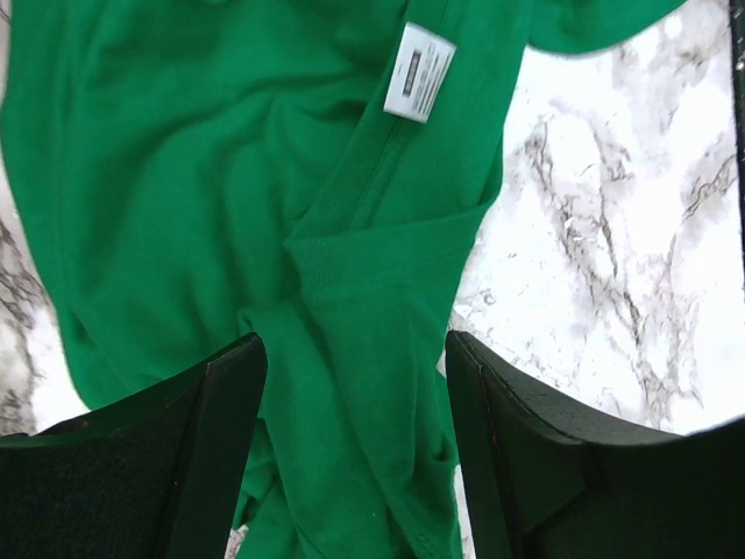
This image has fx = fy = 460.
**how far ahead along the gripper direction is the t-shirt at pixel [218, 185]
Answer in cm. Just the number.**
8.2

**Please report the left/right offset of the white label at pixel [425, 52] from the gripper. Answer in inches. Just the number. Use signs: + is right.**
1.0

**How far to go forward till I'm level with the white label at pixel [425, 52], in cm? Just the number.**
9.7

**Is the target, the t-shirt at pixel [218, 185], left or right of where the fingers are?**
left

